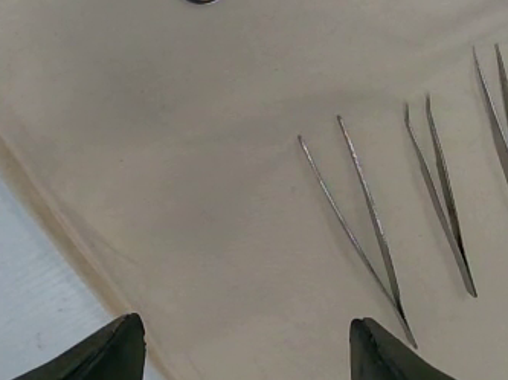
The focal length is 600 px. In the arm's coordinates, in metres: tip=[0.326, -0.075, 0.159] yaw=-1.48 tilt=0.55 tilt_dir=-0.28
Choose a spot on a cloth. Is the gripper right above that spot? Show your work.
Cloth: pixel (141, 115)
Where the gripper would land: (195, 186)
Gap right in the image: about -0.023 m
Gap up in the image: about 0.033 m
Image right, in the arm's axes = (cos(yaw), sin(yaw)) = (cos(-1.48), sin(-1.48)) = (0.091, -0.996)
Image up, in the arm's axes = (-sin(yaw), cos(yaw)) = (0.996, 0.091)
Move = gap right * image right + gap up * image up = -0.023 * (0.091, -0.996) + 0.033 * (0.996, 0.091) = (0.031, 0.026) m
Goal = tip + move = (0.326, -0.075) + (0.031, 0.026) = (0.357, -0.049) m
Length of the move = sqrt(0.031^2 + 0.026^2) = 0.040 m
Lined up (within 0.02 m)? 0.040 >= 0.02, so no
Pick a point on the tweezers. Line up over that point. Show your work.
Tweezers: pixel (391, 290)
Where the gripper would land: (195, 186)
Gap right in the image: about 0.104 m
Gap up in the image: about -0.064 m
Image right, in the arm's axes = (cos(yaw), sin(yaw)) = (cos(-1.48), sin(-1.48)) = (0.091, -0.996)
Image up, in the arm's axes = (-sin(yaw), cos(yaw)) = (0.996, 0.091)
Move = gap right * image right + gap up * image up = 0.104 * (0.091, -0.996) + (-0.064) * (0.996, 0.091) = (-0.054, -0.109) m
Goal = tip + move = (0.326, -0.075) + (-0.054, -0.109) = (0.272, -0.184) m
Length of the move = sqrt((-0.054)^2 + (-0.109)^2) = 0.122 m
Lined up before moving (within 0.02 m)? 0.122 >= 0.02, so no
